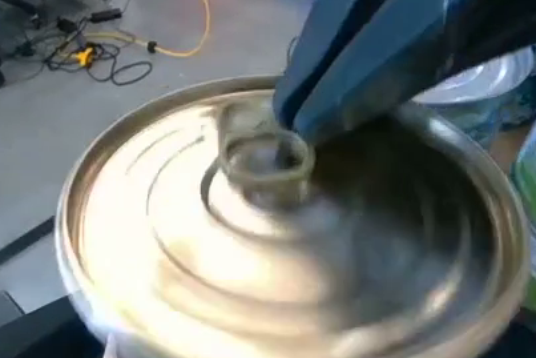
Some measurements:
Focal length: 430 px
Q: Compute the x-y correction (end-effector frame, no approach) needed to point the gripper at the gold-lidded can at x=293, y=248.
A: The offset is 0.1 in to the right and 0.8 in up.
